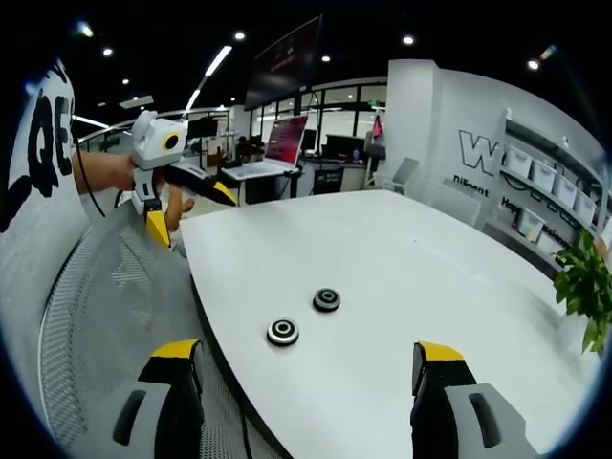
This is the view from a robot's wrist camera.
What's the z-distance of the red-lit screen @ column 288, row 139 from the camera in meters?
0.795 m
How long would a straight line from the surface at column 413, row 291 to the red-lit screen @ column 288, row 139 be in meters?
0.761 m
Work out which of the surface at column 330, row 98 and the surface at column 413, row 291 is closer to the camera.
The surface at column 413, row 291
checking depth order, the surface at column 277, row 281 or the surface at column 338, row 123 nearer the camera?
The surface at column 277, row 281
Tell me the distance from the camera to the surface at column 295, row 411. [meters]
0.167 m
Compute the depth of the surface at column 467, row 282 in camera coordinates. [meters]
0.407 m
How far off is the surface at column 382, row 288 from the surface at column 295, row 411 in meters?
0.278 m
